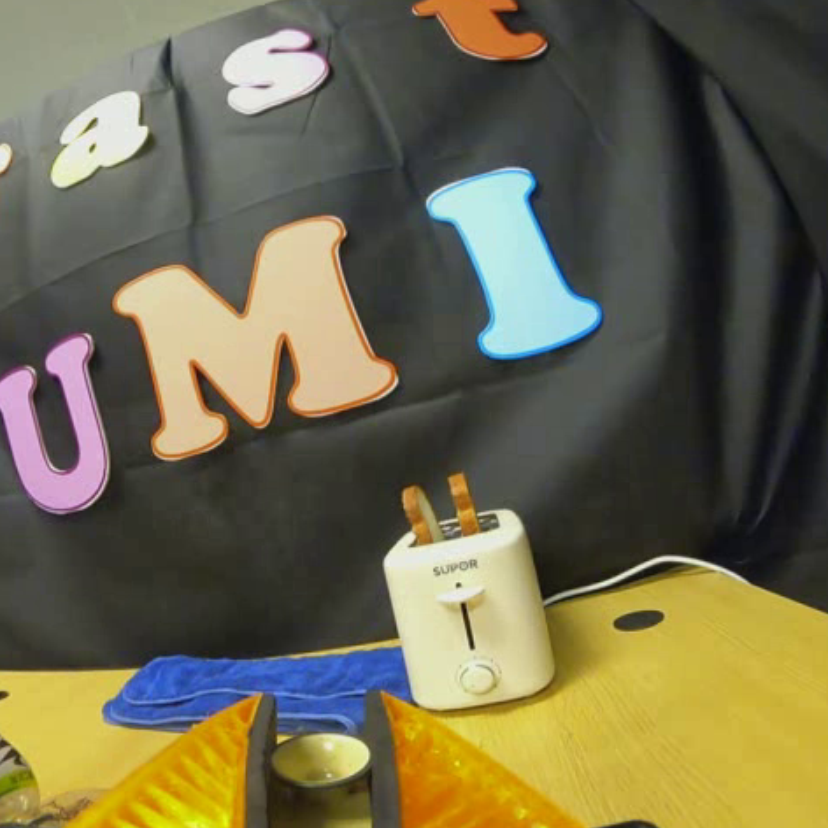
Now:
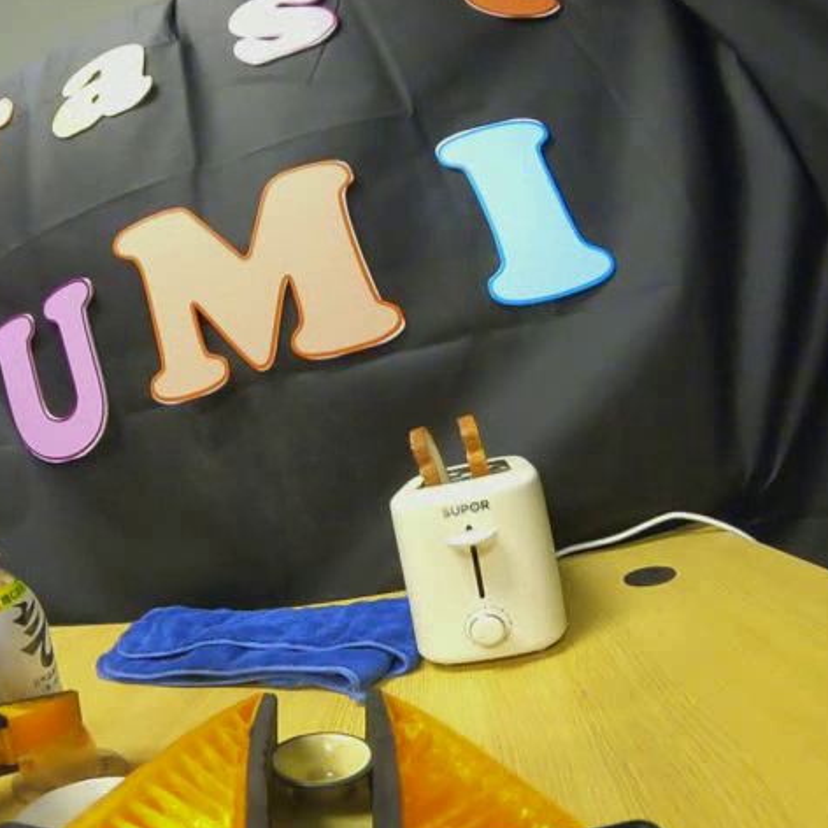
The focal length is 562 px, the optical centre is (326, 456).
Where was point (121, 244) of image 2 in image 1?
[121, 301]
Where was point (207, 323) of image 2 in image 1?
[206, 381]
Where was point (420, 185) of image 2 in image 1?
[411, 239]
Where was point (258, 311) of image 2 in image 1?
[255, 369]
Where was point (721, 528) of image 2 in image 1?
[710, 569]
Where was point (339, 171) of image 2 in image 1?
[332, 226]
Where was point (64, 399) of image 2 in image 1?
[66, 451]
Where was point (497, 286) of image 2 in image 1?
[487, 341]
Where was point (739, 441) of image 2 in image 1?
[728, 481]
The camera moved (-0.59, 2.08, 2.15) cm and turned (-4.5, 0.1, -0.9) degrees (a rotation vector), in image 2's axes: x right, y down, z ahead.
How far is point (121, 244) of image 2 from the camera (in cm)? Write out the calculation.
Same point in image 1: (121, 301)
Lens distortion: too large to triangulate
Depth ≈ 82.4 cm
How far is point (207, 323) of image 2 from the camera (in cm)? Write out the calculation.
Same point in image 1: (206, 381)
Lens distortion: too large to triangulate
Depth ≈ 80.1 cm
